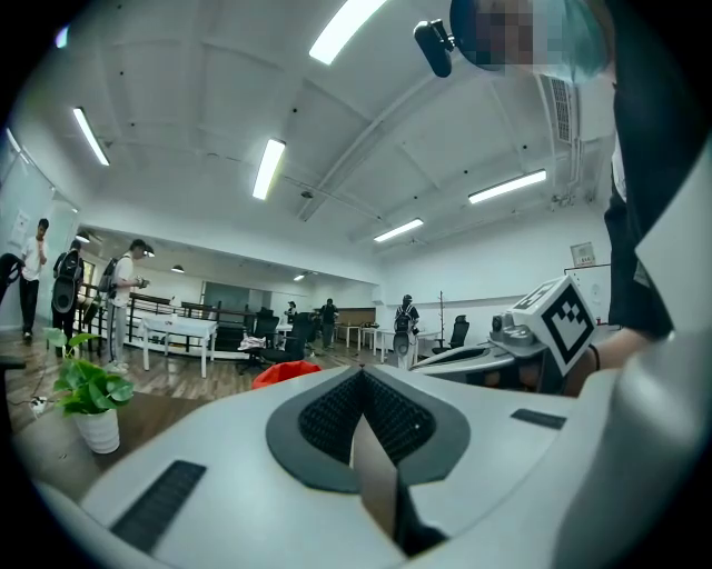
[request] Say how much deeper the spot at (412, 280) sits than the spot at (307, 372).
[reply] 4.08 m
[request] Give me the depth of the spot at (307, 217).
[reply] 3.72 m
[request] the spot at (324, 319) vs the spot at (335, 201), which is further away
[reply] the spot at (324, 319)
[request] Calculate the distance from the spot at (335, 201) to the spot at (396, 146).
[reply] 1.68 m
